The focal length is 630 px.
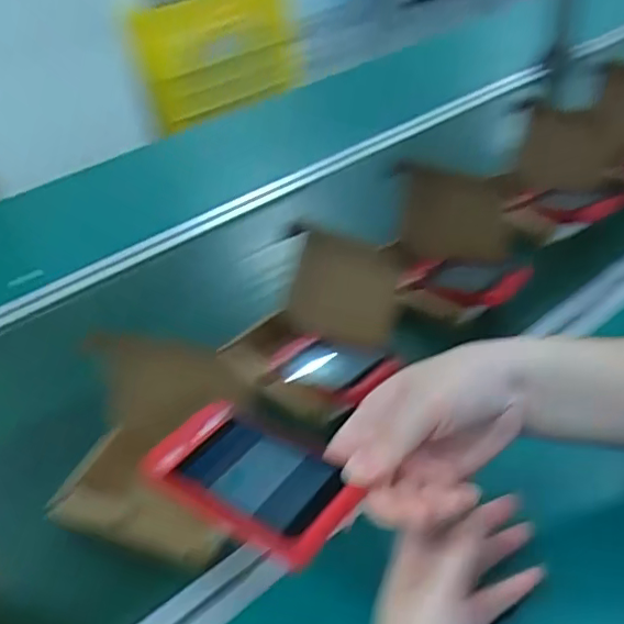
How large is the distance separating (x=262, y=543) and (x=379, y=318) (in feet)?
1.00

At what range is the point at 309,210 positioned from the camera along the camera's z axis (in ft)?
2.40

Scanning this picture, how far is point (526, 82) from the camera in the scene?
41.04 inches

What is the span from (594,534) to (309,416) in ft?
0.76

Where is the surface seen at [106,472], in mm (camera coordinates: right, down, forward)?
(-166, 130, 512)

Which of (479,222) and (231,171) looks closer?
(479,222)

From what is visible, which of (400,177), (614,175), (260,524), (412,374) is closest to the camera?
(260,524)

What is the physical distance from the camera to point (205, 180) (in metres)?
1.70

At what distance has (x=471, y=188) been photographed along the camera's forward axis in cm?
68.5

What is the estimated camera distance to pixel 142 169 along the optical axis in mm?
1655

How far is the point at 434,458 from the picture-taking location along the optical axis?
1.164 feet

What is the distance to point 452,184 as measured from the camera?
0.68m

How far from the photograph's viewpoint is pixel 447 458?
0.36 metres

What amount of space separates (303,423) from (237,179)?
1.26 m

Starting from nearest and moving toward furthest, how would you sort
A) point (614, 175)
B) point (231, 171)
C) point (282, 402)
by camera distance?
point (282, 402) → point (614, 175) → point (231, 171)

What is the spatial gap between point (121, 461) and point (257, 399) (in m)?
0.12

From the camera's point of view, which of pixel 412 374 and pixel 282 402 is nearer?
pixel 412 374

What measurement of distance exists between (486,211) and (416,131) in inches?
11.25

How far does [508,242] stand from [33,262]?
112.1cm

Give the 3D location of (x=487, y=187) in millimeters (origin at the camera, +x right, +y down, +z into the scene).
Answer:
(194, -138, 701)

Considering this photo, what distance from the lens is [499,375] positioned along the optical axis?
0.36 metres

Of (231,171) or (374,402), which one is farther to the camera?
(231,171)

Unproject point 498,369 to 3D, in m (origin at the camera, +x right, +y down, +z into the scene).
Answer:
(0.105, 0.033, 0.357)
